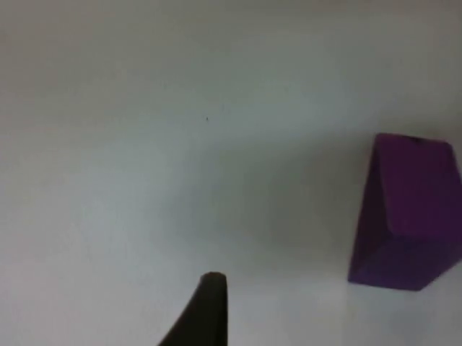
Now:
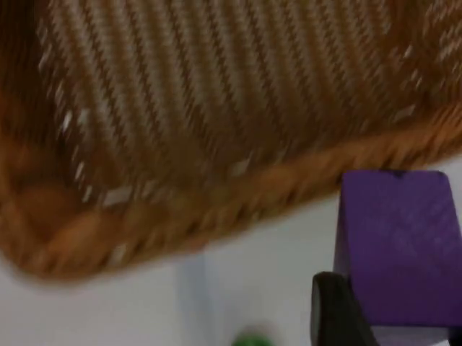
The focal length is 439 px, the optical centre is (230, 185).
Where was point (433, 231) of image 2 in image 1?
moved
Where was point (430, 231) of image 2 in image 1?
moved
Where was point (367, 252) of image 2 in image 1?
moved
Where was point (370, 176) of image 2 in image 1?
moved
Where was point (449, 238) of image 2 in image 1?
moved
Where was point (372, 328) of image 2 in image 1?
on the gripper
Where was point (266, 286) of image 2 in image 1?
out of view
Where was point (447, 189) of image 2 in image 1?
moved
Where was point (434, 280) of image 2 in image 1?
moved
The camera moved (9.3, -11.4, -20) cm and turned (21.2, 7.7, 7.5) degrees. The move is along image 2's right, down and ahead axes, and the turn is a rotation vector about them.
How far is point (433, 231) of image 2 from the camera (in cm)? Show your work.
In image 1: it moved, so can't triangulate
Depth ≈ 12.3 cm
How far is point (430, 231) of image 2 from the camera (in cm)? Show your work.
In image 1: it moved, so can't triangulate
Depth ≈ 12.3 cm
